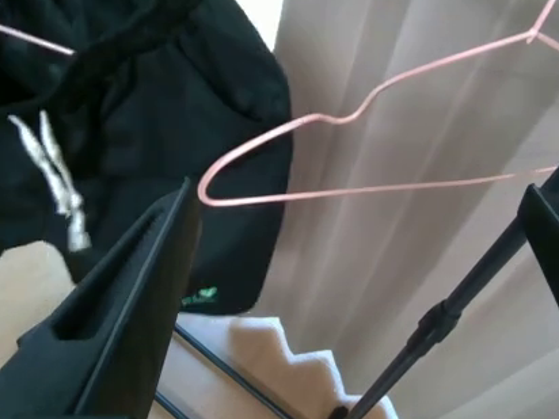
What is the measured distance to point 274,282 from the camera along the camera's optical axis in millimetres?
1153

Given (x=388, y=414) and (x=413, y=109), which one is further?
(x=388, y=414)

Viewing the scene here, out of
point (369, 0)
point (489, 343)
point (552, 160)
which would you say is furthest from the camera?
point (489, 343)

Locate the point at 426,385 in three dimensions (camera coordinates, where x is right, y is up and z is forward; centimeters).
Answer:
(35.1, -42.1, 99.6)

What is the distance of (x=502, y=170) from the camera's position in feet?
1.856

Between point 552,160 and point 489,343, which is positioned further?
point 489,343

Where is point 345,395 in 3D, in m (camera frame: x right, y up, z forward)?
(0.185, -0.519, 1.190)

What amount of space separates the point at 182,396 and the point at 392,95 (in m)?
0.928

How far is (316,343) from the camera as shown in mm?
1197

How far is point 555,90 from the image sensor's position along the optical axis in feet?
1.565

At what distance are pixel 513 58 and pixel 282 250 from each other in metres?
0.674

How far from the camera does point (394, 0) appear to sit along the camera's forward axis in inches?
22.50

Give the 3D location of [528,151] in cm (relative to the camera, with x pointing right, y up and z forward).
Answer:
(31.7, 7.4, 52.7)

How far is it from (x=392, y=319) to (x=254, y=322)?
540 mm

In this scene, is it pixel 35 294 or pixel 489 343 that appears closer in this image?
pixel 489 343

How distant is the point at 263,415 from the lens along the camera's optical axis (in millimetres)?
1139

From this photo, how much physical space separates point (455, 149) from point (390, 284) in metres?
0.345

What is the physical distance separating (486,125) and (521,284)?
29.1cm

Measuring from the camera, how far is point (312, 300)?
101.6cm

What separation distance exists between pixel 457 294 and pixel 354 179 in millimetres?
358

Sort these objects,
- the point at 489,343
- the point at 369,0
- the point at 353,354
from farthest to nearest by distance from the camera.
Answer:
1. the point at 353,354
2. the point at 489,343
3. the point at 369,0

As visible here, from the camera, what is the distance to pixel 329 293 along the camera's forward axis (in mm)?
1003

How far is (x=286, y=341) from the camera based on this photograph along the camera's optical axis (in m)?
1.229
